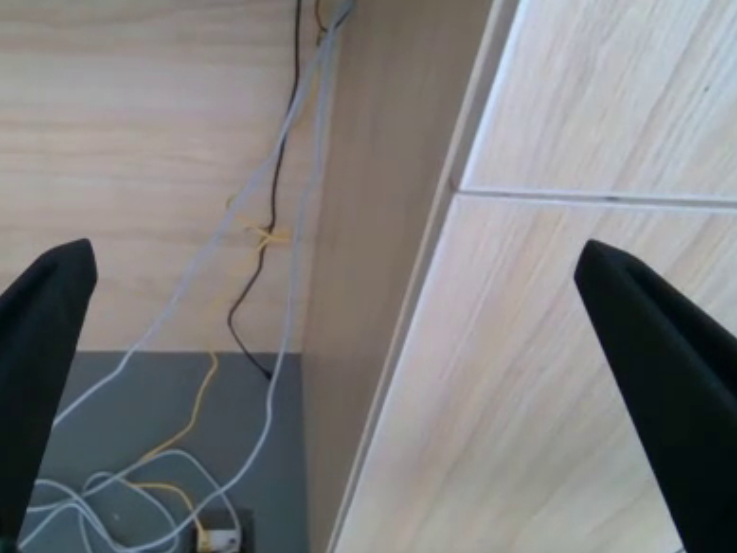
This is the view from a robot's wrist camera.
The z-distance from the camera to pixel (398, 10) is 0.501 meters.
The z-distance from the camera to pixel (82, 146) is 0.864 meters.
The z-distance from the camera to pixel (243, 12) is 0.760 meters.
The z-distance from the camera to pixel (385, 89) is 0.536 meters.
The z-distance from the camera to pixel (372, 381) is 0.556 meters.
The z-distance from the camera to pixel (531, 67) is 0.313 meters.
